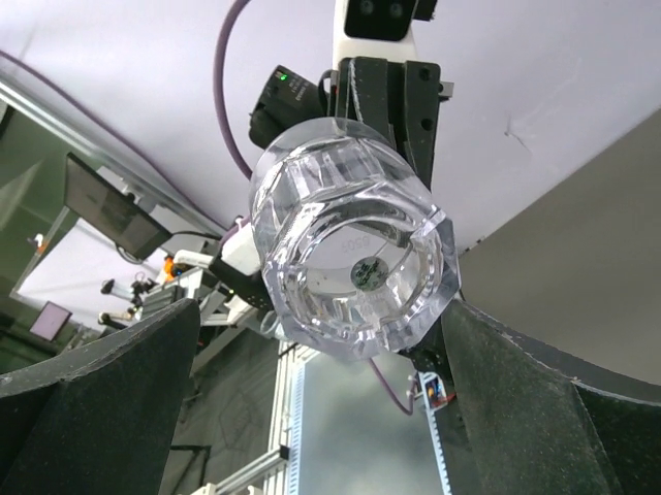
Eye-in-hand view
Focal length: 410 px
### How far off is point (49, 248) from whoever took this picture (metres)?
Roughly 3.356 m.

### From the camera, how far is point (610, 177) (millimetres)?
Roughly 670 mm.

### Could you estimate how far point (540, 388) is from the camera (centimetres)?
Roughly 8.1 cm.

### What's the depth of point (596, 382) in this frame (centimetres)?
Roughly 7.4 cm.

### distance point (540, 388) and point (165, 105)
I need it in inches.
Roughly 30.8 in.

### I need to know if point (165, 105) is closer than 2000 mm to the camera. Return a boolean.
True

